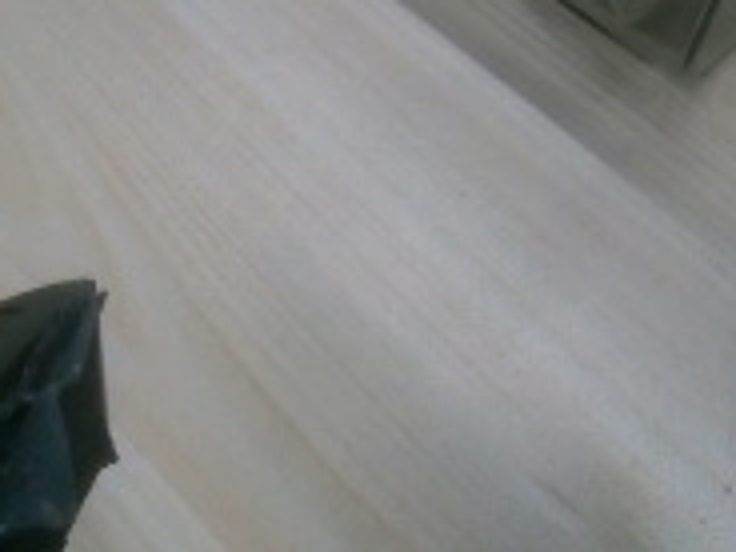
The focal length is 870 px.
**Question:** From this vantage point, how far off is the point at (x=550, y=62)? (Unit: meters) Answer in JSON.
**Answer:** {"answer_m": 0.165}

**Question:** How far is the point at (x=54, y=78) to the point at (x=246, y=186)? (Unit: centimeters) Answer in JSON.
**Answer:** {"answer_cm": 4.8}

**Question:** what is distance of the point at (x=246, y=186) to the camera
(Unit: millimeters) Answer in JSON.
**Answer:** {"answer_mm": 158}

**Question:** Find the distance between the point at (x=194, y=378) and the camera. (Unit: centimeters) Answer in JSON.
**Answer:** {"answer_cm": 14.4}

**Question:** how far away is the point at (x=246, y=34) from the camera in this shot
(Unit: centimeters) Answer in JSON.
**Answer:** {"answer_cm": 17.2}

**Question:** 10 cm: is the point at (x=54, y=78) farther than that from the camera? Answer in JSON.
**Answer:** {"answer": true}

